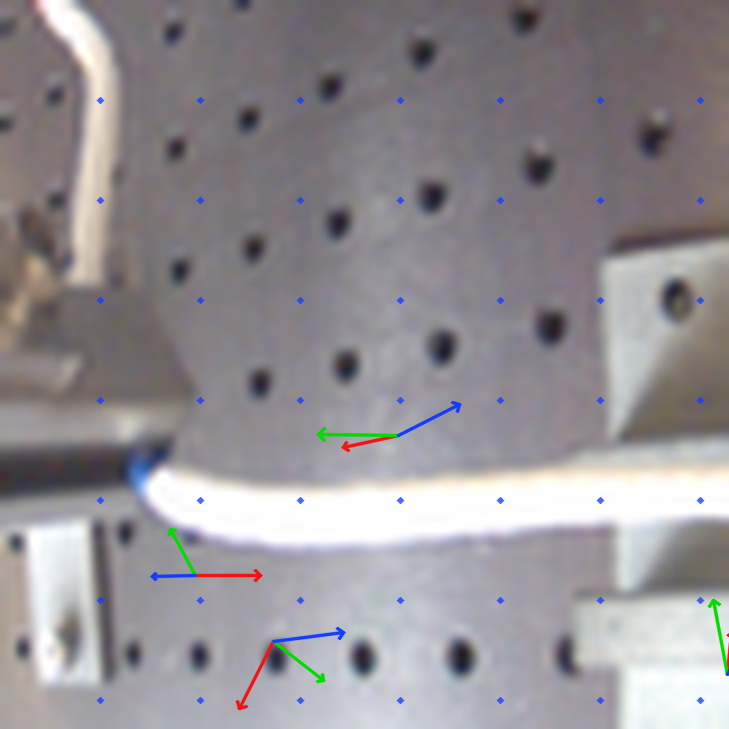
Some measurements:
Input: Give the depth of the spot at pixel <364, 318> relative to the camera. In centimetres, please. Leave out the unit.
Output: 21.4
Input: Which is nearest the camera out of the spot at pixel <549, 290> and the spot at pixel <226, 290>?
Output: spot at pixel <549, 290>
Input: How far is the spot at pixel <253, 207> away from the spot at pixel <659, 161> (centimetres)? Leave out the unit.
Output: 9.9
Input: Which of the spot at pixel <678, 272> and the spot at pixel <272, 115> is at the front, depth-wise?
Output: spot at pixel <678, 272>
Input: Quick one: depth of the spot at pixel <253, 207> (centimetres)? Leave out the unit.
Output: 23.2
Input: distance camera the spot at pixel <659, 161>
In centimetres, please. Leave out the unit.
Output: 17.8
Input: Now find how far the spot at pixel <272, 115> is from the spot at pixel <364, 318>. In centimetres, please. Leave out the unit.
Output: 4.7
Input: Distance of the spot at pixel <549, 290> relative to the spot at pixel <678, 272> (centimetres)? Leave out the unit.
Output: 2.8
